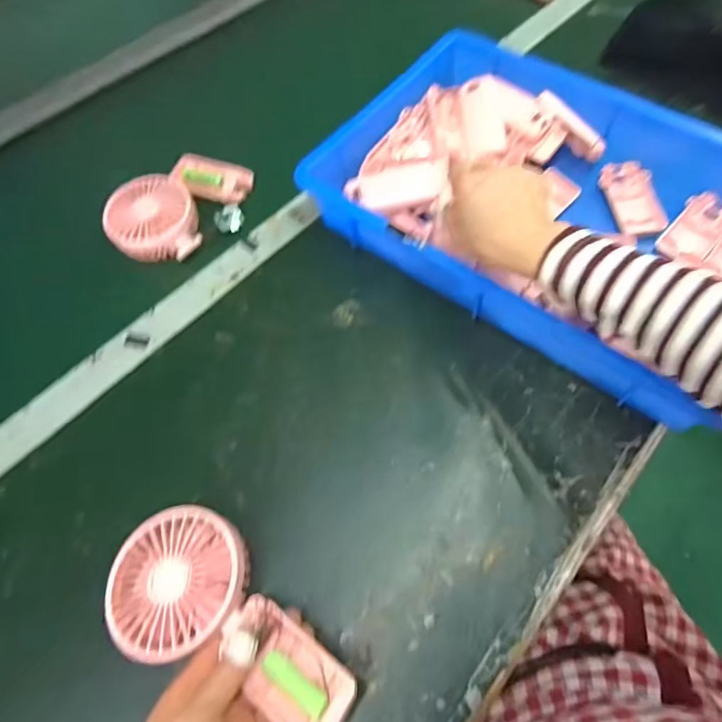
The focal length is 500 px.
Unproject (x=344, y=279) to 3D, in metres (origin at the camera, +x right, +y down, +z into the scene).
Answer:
(-0.015, -0.085, 0.512)

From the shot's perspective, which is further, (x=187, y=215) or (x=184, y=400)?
(x=187, y=215)

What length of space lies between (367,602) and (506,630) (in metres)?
0.10

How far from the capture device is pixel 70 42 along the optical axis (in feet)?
3.71

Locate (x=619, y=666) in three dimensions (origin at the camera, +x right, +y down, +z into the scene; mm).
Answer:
(193, 225, 375)

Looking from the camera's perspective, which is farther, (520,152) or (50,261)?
(50,261)

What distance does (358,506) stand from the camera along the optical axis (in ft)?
1.38

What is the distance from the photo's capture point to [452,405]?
1.460 ft

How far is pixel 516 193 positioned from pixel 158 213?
37.9 centimetres

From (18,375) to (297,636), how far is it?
0.78 metres

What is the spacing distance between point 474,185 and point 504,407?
19.4 cm

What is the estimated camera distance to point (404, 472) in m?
0.42

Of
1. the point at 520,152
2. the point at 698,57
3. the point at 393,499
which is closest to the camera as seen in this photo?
the point at 393,499

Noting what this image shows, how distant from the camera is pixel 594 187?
1.713ft

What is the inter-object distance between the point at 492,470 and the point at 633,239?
27.7cm

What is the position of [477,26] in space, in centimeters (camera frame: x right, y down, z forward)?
(20.8, -59.4, 81.9)

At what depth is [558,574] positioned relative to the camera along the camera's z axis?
1.260ft

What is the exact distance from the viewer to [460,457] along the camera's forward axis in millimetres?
424

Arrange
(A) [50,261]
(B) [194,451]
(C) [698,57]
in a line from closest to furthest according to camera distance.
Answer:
(B) [194,451], (C) [698,57], (A) [50,261]

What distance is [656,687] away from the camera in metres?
0.36

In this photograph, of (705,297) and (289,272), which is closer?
(705,297)

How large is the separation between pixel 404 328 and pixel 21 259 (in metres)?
0.69

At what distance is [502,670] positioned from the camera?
36.8cm
